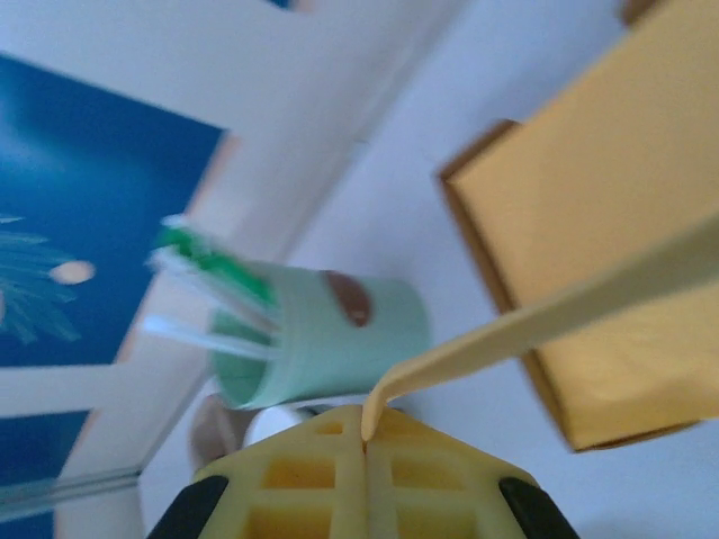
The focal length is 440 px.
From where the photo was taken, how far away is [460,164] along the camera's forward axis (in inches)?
12.67

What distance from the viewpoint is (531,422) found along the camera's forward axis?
1.029 ft

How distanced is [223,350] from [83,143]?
0.229 meters

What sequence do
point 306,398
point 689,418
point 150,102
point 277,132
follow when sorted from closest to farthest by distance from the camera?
point 689,418, point 306,398, point 150,102, point 277,132

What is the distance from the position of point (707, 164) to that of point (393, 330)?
0.224m

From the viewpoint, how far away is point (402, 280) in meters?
0.419

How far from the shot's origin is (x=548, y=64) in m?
0.335

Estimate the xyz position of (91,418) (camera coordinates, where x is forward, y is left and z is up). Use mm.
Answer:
(722, 442, -246)

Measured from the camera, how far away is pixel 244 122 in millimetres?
441

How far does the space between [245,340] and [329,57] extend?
0.277 meters

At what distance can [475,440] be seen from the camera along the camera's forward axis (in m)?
0.344

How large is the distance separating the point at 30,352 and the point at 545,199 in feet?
2.046

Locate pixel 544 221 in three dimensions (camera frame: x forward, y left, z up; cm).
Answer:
(27.8, -11.6, 3.0)

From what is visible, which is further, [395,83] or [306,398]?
[395,83]

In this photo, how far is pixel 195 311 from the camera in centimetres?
62.7

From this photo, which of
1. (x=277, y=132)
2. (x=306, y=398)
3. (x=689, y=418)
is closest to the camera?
(x=689, y=418)

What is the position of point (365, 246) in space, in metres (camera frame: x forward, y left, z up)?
(0.464, -0.006, 0.023)

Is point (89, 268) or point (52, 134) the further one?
point (89, 268)

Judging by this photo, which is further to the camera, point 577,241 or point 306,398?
point 306,398

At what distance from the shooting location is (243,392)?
338 millimetres

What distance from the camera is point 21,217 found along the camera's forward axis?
16.52 inches

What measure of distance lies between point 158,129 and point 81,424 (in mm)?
568

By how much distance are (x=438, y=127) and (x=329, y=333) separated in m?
0.224
